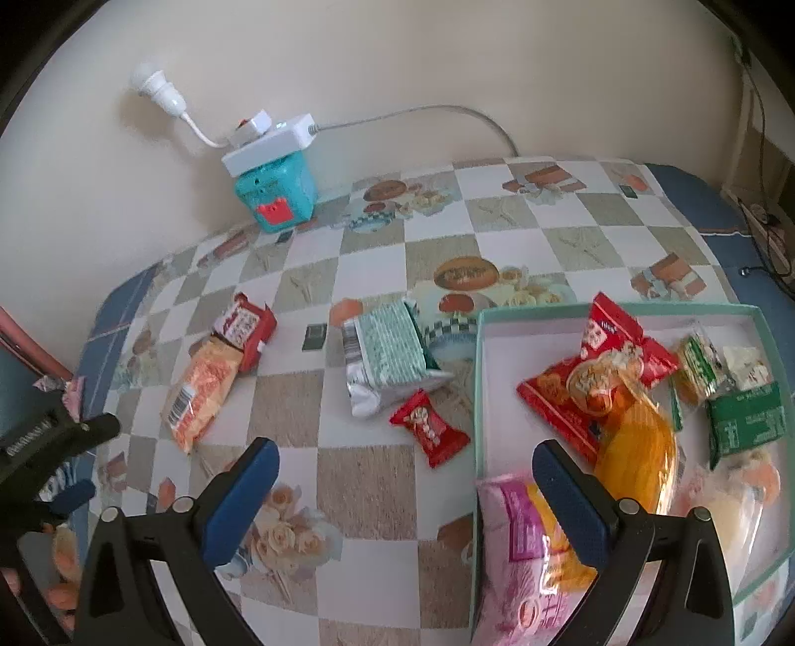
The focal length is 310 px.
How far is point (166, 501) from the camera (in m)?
0.19
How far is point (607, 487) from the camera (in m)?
0.12
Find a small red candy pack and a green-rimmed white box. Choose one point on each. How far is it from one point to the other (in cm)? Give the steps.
Small red candy pack: pixel (429, 428), depth ≈ 17.4 cm
Green-rimmed white box: pixel (480, 387), depth ≈ 16.8 cm
Gap across the image ≈ 3.7 cm
Depth gap = 17.4 - 16.8 = 0.6 cm
Straight-line distance = √(gap across the image² + depth gap²) = √(3.7² + 0.6²) = 3.7 cm
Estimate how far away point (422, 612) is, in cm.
13.0
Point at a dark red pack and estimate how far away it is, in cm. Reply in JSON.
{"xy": [246, 328], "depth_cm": 23.4}
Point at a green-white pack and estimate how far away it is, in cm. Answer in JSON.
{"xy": [387, 355], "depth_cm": 18.9}
